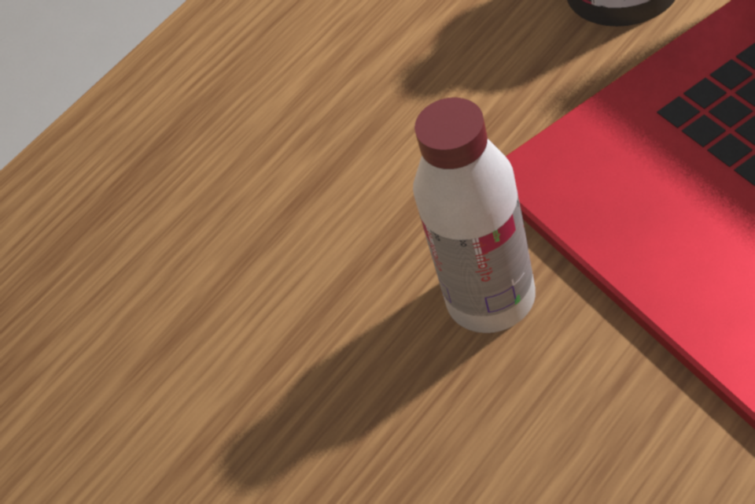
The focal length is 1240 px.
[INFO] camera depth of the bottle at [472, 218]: 54.7 cm
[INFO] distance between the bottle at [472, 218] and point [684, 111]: 17.7 cm
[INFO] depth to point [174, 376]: 64.4 cm
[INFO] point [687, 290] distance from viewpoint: 59.5 cm
